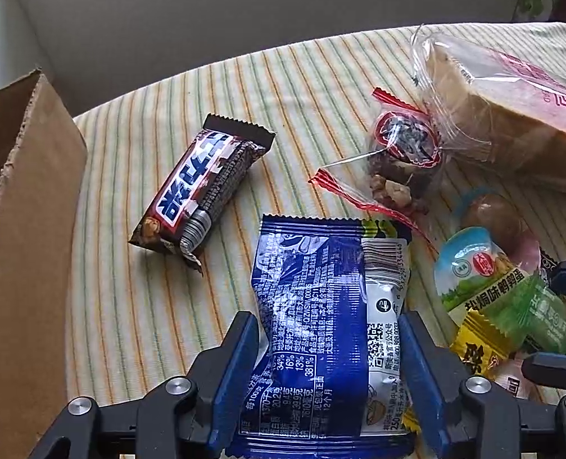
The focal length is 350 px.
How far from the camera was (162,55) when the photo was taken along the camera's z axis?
22.59 inches

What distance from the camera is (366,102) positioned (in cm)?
18.2

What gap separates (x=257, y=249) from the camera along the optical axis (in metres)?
0.14

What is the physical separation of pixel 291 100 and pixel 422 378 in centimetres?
15.9

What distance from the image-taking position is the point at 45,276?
12.5 centimetres

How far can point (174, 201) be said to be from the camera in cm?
13.7

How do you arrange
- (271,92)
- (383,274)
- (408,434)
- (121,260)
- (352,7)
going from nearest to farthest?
(408,434), (383,274), (121,260), (271,92), (352,7)

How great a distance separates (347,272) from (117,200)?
0.12 m

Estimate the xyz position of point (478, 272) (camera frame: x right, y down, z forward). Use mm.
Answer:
(70, 16, 110)

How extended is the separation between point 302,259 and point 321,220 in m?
0.02

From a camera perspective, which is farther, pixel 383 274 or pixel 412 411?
pixel 383 274

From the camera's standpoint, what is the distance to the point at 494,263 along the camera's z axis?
0.366ft

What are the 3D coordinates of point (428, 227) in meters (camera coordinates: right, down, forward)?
(0.063, -0.001, 0.141)

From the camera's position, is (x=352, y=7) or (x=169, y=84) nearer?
(x=169, y=84)

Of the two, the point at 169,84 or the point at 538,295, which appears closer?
the point at 538,295

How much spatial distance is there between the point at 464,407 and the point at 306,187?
0.11 meters

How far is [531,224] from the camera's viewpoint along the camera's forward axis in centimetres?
13.5

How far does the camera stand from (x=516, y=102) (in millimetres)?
112

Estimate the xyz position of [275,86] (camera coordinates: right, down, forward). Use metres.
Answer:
(-0.006, -0.085, 0.194)

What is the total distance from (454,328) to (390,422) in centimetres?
4.6

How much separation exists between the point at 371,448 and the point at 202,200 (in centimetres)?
11.1

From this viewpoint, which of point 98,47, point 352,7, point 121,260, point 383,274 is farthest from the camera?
point 352,7

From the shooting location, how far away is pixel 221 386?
0.260 ft
